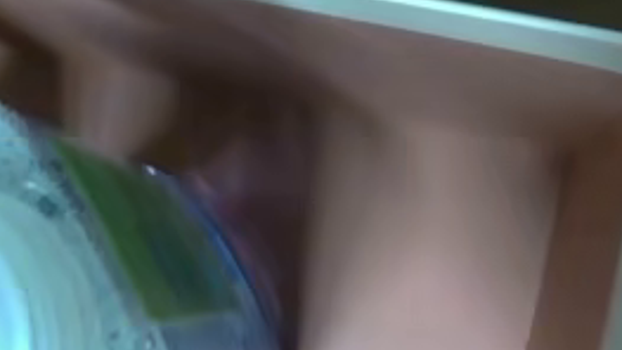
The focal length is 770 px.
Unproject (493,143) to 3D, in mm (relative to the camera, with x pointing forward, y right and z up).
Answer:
(205, 48, 8)

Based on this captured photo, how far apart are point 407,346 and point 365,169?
0.05 metres

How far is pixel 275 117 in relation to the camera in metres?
0.22

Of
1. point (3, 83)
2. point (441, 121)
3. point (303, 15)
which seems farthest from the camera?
point (3, 83)

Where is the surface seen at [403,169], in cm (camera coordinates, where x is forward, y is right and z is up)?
(20.9, 2.5, 0.1)

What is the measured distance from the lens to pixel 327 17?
132 mm

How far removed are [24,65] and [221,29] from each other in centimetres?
9.5

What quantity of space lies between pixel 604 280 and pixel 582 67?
0.03m

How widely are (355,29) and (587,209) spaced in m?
0.06

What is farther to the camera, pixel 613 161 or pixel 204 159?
pixel 204 159

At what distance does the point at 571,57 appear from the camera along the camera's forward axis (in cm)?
12.2

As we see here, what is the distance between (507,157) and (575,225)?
39 millimetres

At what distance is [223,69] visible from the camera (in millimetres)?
198

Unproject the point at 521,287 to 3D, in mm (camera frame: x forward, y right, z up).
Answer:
(200, 56, -30)

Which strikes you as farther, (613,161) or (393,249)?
(393,249)

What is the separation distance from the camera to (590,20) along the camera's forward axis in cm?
20.9

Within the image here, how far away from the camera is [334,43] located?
5.84 inches

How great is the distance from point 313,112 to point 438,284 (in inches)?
2.29

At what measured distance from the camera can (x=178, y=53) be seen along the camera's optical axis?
19.1 cm

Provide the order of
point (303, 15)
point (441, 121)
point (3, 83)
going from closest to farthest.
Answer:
point (303, 15) → point (441, 121) → point (3, 83)

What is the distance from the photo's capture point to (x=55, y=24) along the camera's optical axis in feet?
0.63

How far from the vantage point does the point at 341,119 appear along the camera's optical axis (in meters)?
0.21
